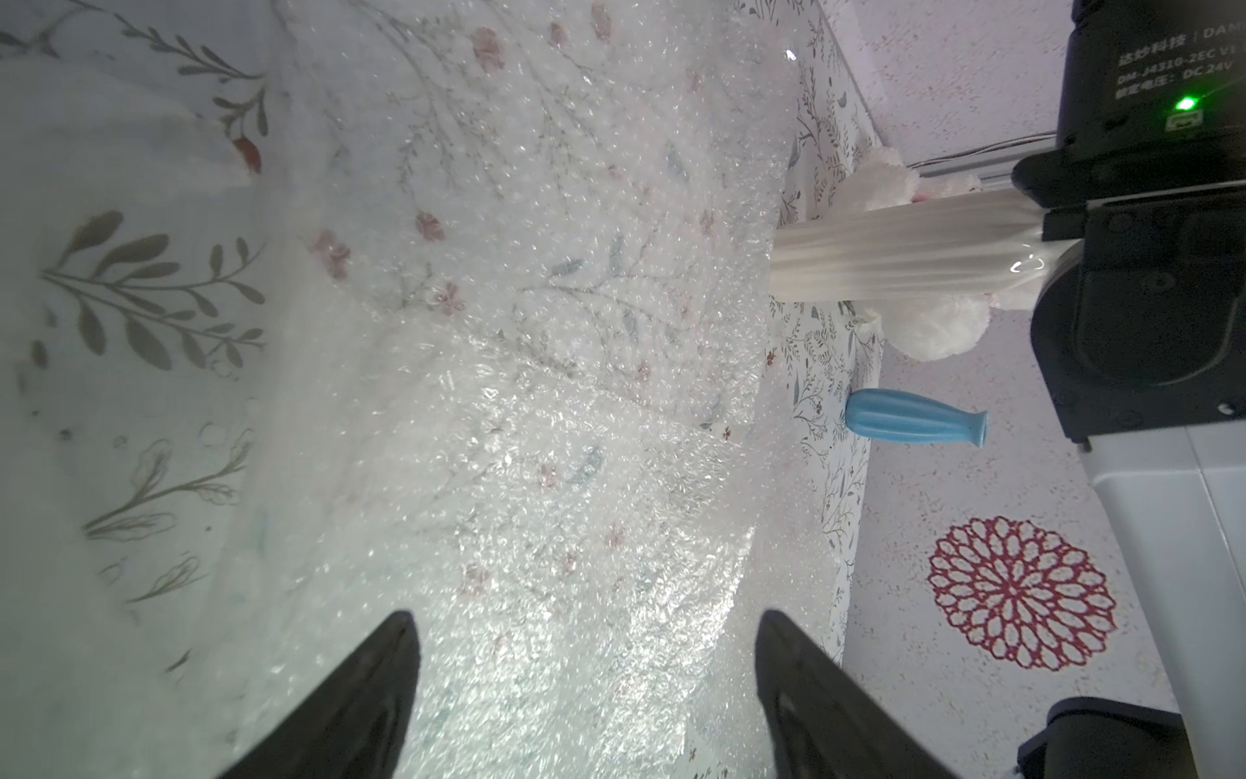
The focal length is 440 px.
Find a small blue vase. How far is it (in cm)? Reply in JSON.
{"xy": [889, 415], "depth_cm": 50.2}
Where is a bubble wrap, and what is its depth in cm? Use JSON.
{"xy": [538, 155], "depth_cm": 18.7}
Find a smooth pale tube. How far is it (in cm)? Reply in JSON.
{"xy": [962, 245], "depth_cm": 26.5}
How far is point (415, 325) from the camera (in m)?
0.158
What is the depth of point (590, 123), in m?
0.205
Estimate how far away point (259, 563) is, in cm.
13.3
